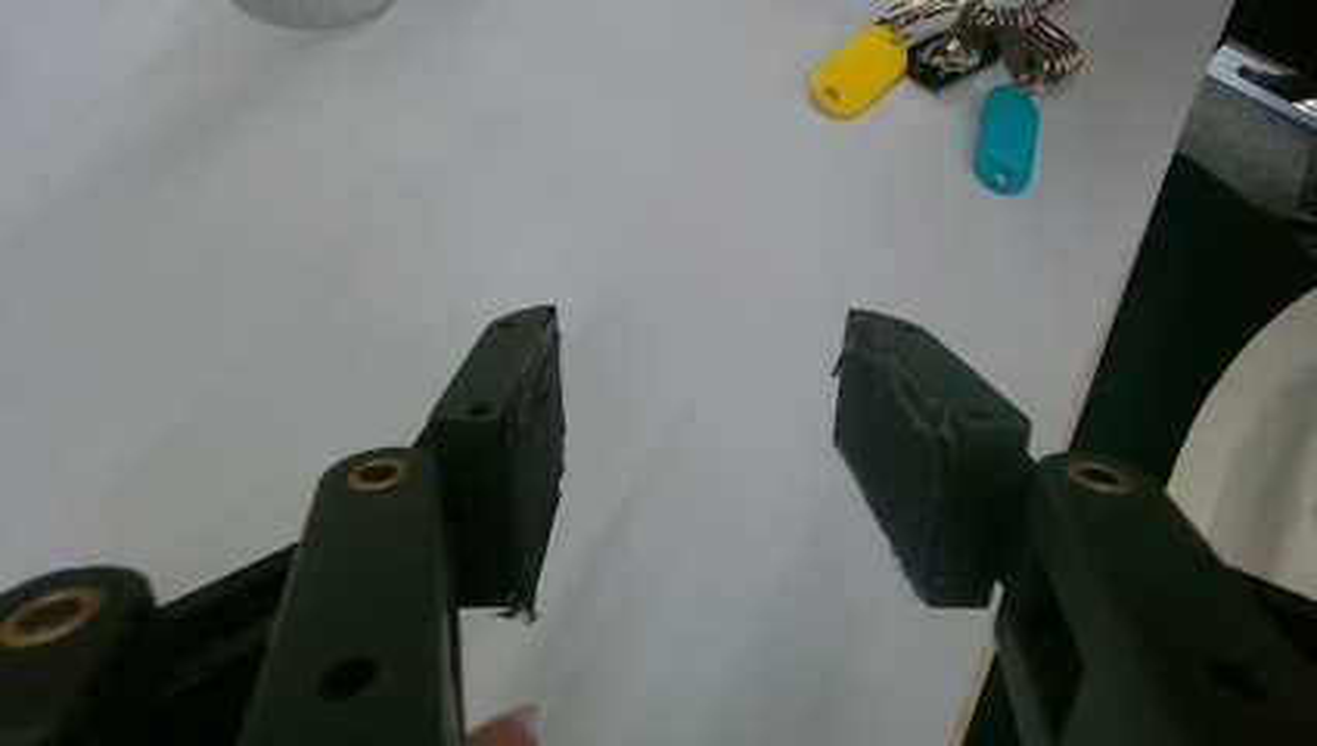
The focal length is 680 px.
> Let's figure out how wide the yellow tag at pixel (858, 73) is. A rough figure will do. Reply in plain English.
That'd be about 2 cm.
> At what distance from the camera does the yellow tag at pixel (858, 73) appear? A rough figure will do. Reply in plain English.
I'd say 24 cm.
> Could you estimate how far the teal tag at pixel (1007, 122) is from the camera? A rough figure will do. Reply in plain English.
Its depth is about 24 cm.
